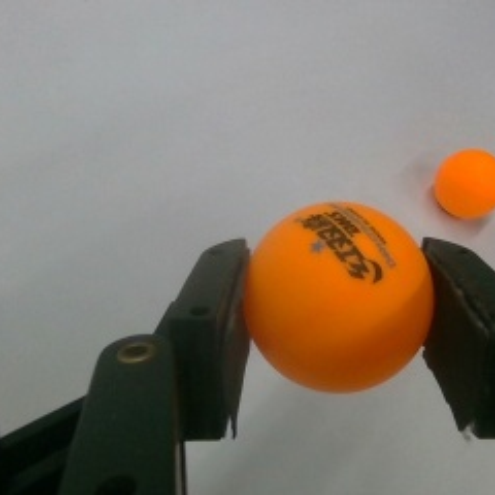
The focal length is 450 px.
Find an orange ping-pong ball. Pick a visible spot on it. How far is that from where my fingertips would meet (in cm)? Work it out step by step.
Where the fingertips would meet: pixel (329, 277), depth ≈ 11.4 cm
Orange ping-pong ball: pixel (337, 302), depth ≈ 6.9 cm
Ahead = object depth - fingertip depth = 6.9 - 11.4 = -4.5 cm
Right of the fingertips ≈ -0.3 cm
Down from the fingertips ≈ 0.1 cm
Distance = √(ahead² + right² + down²) = √((-4.5)² + (-0.3)² + 0.1²) = 4.5 cm
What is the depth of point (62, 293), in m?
0.186
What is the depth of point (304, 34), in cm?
32.5
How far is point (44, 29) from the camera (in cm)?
25.7
